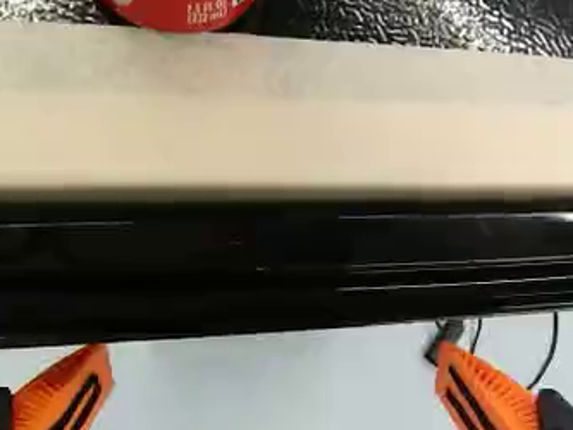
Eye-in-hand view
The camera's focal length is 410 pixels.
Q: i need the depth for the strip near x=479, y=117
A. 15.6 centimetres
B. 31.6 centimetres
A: A
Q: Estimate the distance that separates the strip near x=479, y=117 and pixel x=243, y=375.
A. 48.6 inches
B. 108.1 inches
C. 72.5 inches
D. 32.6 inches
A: D
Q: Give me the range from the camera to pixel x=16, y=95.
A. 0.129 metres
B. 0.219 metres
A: A
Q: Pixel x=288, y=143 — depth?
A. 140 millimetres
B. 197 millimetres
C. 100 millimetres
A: A
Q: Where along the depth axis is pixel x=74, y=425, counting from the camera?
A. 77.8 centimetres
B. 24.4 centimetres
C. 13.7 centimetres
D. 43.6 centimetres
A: C
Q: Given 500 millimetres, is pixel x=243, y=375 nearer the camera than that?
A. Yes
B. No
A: B
